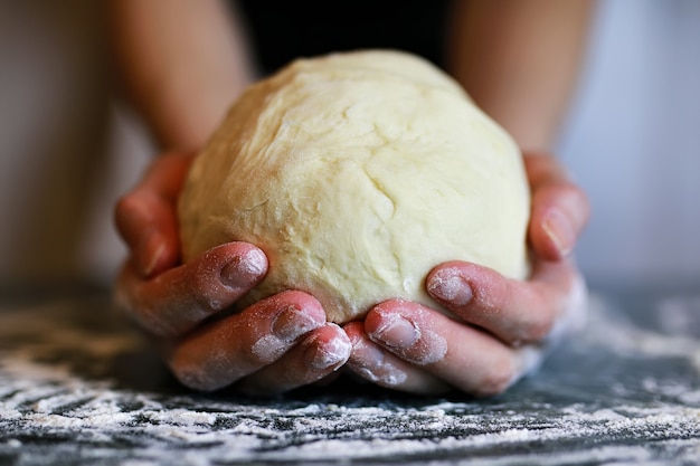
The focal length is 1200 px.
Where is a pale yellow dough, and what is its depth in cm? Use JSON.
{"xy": [360, 181], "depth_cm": 49.7}
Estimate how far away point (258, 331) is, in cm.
48.8
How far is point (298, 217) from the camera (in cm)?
49.7
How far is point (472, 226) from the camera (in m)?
0.512
